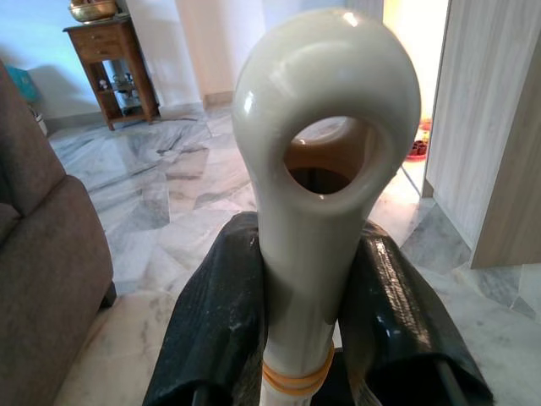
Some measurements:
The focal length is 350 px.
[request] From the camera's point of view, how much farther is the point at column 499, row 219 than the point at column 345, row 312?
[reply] approx. 84.6 centimetres
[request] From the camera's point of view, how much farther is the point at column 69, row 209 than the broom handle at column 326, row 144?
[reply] approx. 81.7 centimetres
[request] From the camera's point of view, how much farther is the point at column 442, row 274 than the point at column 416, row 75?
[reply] approx. 96.9 centimetres
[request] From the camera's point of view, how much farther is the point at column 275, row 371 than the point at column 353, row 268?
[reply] approx. 2.4 centimetres
